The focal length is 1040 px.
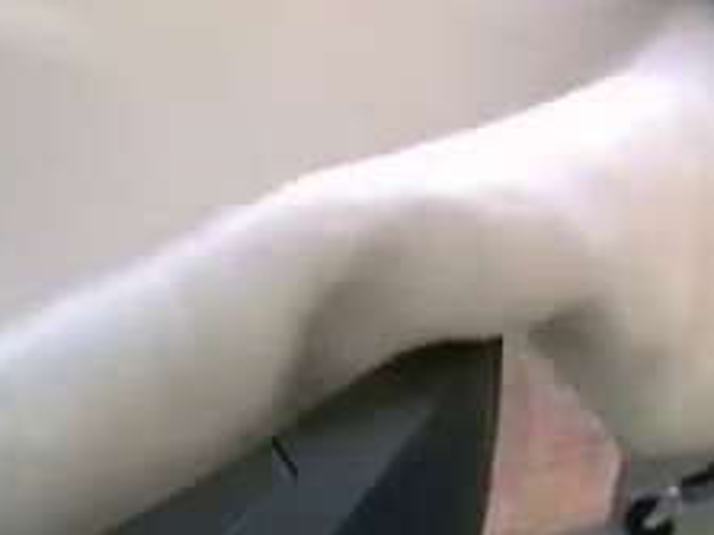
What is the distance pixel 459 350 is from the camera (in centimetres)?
9.4

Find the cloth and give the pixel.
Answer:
(613,283)

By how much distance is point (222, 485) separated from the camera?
7.2 cm

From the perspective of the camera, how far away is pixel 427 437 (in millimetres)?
79

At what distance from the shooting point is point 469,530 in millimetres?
91

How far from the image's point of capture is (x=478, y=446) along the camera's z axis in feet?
0.304

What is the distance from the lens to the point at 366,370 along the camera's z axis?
91 mm

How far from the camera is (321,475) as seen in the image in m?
0.072
